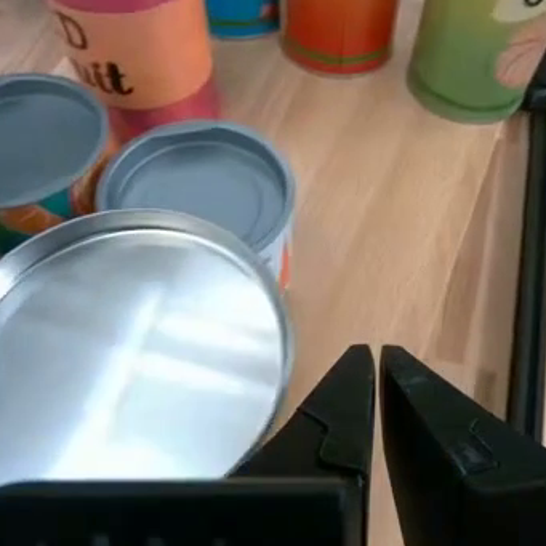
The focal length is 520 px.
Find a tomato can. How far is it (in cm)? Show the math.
Location: (199, 168)
Opposite edges: (124, 148), (292, 219)
Span in the image = √((292 - 124)² + (219 - 148)²) = 182 px
True span ≈ 6.5 cm
Depth = focal length · true span / span in the image = 520 · 6.5 / 182 = 18.6 cm
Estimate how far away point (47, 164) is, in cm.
18.1
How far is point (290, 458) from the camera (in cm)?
6.3
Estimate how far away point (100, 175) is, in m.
0.18
